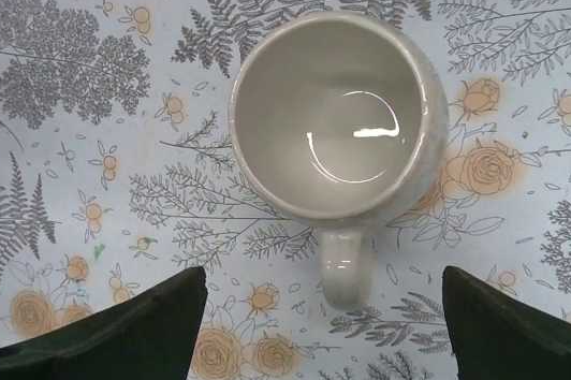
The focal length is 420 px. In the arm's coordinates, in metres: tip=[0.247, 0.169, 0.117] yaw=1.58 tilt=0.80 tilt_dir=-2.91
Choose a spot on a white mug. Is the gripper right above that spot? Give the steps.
White mug: pixel (342, 121)
Where the gripper would land: (337, 263)
Gap right in the image ≈ -0.013 m
Gap up in the image ≈ 0.068 m
Image right, in the arm's axes = (cos(yaw), sin(yaw)) = (cos(1.58), sin(1.58)) = (-0.009, 1.000)
Image up, in the arm's axes = (-sin(yaw), cos(yaw)) = (-1.000, -0.009)
Move = gap right * image right + gap up * image up = -0.013 * (-0.009, 1.000) + 0.068 * (-1.000, -0.009) = (-0.068, -0.014) m
Goal = tip + move = (0.247, 0.169) + (-0.068, -0.014) = (0.179, 0.155) m
Length of the move = sqrt((-0.068)^2 + (-0.014)^2) = 0.069 m
Lined up (within 0.02 m)? 0.069 >= 0.02, so no
